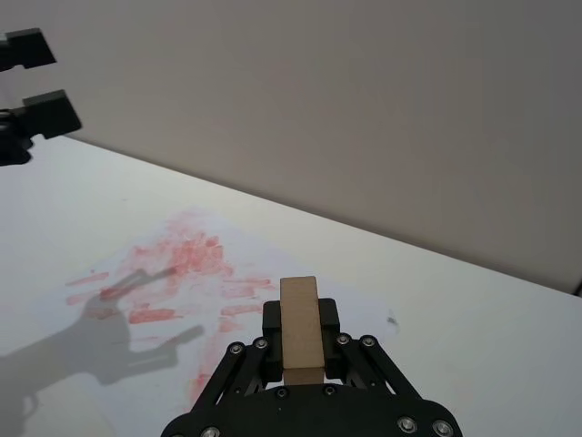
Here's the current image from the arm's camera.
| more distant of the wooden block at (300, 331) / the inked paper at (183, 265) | the inked paper |
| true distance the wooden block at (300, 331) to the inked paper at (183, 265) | 24 centimeters |
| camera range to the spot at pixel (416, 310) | 32 centimeters |
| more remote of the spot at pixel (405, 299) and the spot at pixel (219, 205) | the spot at pixel (219, 205) |
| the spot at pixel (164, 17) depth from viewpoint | 42 centimeters |
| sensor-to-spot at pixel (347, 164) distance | 40 centimeters |
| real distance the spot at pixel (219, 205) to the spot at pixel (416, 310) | 26 centimeters |
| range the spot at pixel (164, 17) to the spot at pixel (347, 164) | 28 centimeters |
